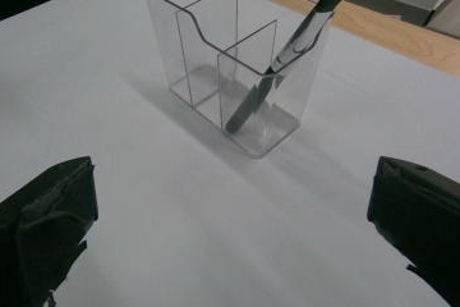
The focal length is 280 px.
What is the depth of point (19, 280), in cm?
5.8
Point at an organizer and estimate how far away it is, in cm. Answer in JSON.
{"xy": [222, 36], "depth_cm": 23.7}
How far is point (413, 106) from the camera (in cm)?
24.5
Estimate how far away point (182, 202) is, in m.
0.211
